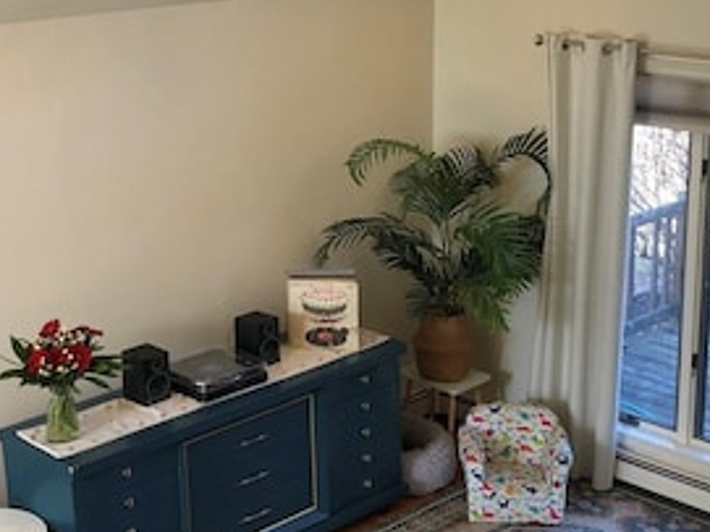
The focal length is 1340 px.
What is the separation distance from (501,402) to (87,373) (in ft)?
7.65

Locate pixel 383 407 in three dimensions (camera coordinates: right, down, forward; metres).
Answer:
(0.12, 0.62, 5.91)

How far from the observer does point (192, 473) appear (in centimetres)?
518

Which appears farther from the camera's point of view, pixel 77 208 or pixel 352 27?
pixel 352 27

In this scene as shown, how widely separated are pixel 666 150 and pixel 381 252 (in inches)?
56.1

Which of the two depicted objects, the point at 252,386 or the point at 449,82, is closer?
the point at 252,386

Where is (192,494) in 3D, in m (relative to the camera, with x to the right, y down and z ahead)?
(-0.63, 0.88, 5.20)

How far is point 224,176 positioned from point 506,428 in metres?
1.66

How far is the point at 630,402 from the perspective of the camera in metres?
6.27

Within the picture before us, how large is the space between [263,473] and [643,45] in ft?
7.78

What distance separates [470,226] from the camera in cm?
595

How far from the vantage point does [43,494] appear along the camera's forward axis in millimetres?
4893

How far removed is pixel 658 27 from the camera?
5580 millimetres

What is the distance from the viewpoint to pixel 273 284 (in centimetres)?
609

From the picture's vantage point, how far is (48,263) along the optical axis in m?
5.17

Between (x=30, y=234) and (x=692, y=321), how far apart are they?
2.86 meters

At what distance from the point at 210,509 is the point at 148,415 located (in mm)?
469

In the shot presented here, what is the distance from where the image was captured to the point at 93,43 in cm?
510

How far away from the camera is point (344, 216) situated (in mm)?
6351

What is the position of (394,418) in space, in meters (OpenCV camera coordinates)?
(0.17, 0.67, 5.99)

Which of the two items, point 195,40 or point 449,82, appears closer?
point 195,40
